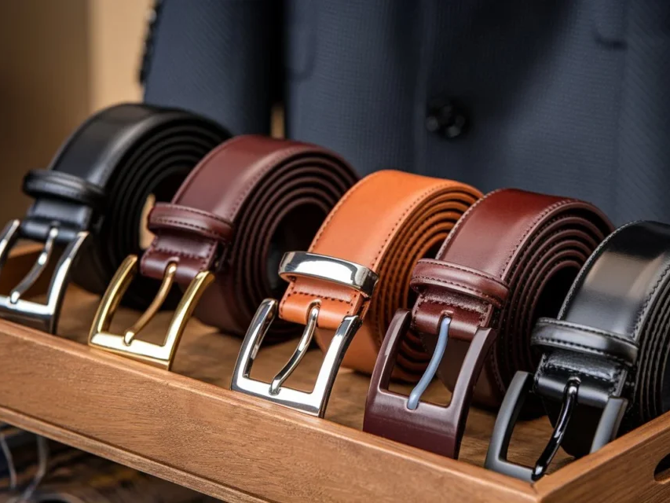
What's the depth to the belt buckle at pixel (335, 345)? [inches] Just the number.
20.5
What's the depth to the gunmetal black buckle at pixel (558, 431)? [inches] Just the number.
19.0
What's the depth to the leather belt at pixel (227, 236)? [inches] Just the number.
23.0
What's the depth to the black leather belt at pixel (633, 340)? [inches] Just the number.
19.0
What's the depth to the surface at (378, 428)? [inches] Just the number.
19.7
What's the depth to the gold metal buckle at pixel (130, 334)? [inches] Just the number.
22.1
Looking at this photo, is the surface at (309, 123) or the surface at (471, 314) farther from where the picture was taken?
surface at (309, 123)
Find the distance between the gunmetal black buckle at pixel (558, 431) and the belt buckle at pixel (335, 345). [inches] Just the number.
3.5
